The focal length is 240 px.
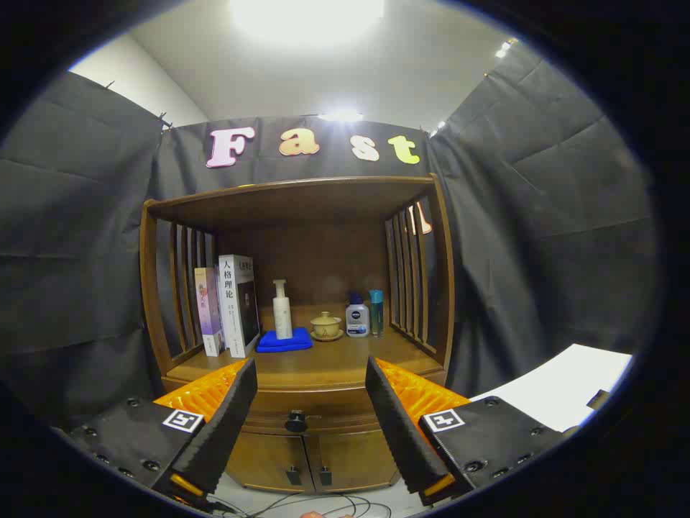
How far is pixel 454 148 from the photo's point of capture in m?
1.31

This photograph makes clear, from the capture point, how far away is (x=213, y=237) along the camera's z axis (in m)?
0.65

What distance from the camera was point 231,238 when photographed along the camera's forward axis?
670mm

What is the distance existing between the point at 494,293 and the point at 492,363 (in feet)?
1.22

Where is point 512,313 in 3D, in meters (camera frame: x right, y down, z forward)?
(0.746, 0.255, 0.815)

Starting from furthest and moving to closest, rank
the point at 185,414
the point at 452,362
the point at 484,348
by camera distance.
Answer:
the point at 452,362, the point at 484,348, the point at 185,414

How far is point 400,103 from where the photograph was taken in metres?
1.72

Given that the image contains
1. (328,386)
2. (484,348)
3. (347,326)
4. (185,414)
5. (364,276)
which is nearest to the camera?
(185,414)

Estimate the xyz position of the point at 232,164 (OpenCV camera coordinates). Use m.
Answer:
(-0.617, -0.629, 1.127)

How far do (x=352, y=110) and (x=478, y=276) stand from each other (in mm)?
1841

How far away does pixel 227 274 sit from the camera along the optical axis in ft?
1.50

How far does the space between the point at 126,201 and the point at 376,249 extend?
3.615 feet

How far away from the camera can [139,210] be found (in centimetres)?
75.9

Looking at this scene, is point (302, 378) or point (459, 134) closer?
point (302, 378)

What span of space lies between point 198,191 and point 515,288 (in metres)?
1.65

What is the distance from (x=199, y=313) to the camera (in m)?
0.44

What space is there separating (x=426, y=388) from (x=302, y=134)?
1542 millimetres

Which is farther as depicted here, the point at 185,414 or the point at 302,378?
the point at 302,378

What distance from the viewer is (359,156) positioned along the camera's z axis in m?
1.31

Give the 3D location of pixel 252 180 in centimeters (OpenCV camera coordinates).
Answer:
(-48.0, -48.7, 112.8)

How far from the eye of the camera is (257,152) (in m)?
1.17

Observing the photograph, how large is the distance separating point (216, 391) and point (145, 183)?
1.28 meters

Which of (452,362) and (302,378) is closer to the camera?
(302,378)
